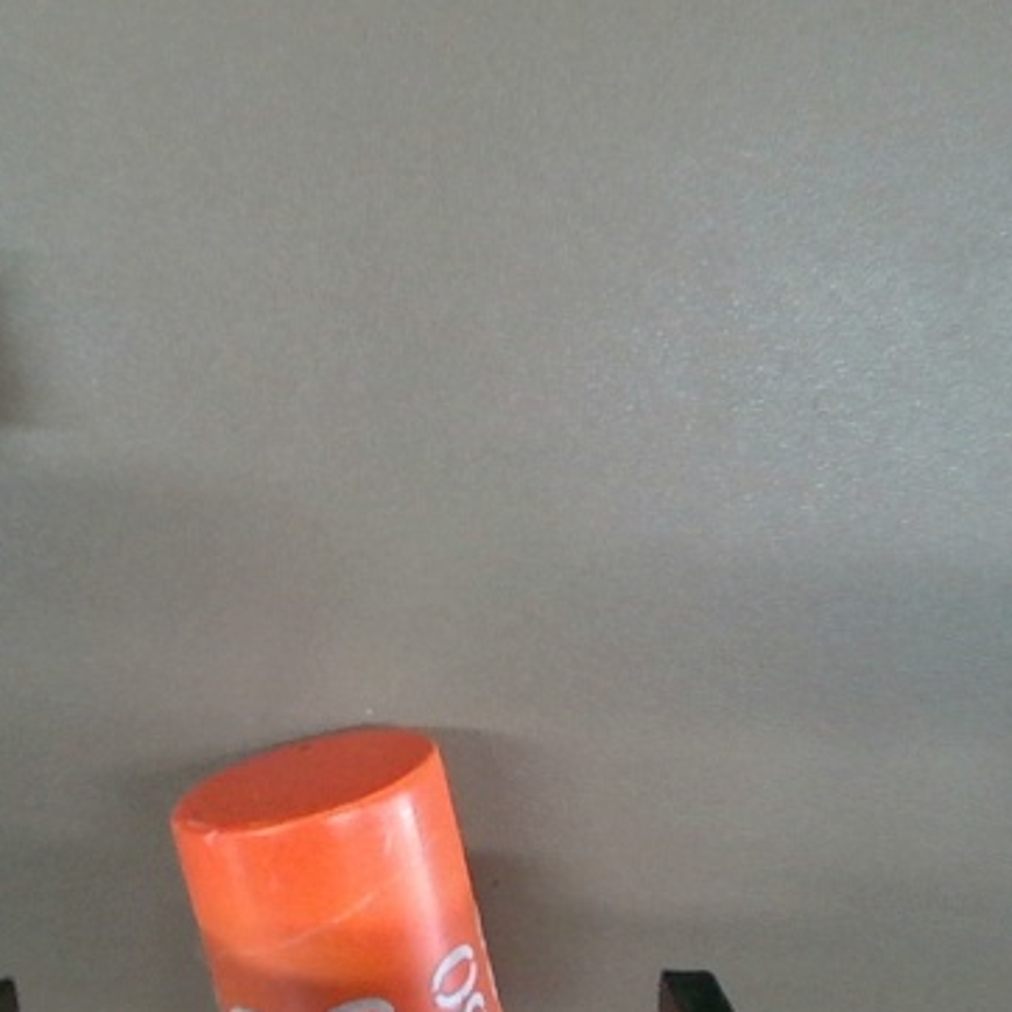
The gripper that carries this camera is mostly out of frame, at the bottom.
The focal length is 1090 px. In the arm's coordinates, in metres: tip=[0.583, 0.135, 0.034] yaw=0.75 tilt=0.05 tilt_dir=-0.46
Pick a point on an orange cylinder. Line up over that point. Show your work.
Orange cylinder: at (322, 851)
Spot straight below the gripper: (347, 993)
Offset right in the image ≈ -0.003 m
Offset up in the image ≈ 0.022 m
Image right, in the arm's axes = (cos(yaw), sin(yaw)) = (cos(0.75), sin(0.75)) = (0.732, 0.682)
Image up, in the arm's axes = (-sin(yaw), cos(yaw)) = (-0.682, 0.732)
Move = offset right × image right + offset up × image up = -0.003 × (0.732, 0.682) + 0.022 × (-0.682, 0.732) = (-0.017, 0.014) m
New position = tip + move = (0.583, 0.135) + (-0.017, 0.014) = (0.566, 0.149) m
Distance to move = √((-0.017)² + 0.014²) = 0.022 m
Lined up to begin with (within 0.02 m)? 0.022 ≥ 0.02, so no
